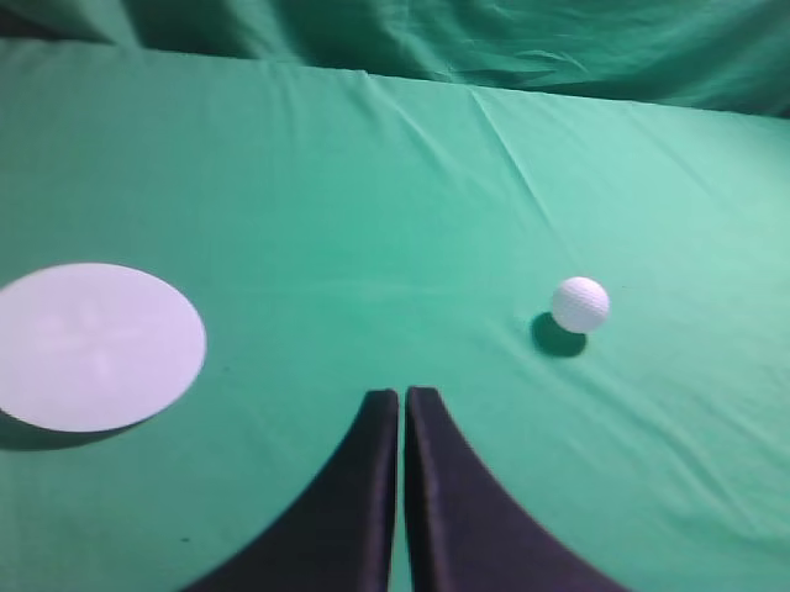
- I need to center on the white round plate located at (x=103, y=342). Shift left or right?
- left
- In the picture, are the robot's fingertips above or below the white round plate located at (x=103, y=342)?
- below
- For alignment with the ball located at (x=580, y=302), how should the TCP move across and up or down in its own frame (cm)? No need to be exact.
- 13 cm to the right, then 10 cm down
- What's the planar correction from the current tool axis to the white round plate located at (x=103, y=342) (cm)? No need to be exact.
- 17 cm to the left, then 9 cm down
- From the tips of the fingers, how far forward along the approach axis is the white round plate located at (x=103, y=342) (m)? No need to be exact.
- 0.21 m
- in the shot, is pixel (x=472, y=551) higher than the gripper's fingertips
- no
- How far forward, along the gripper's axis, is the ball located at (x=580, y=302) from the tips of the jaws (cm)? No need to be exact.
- 29 cm
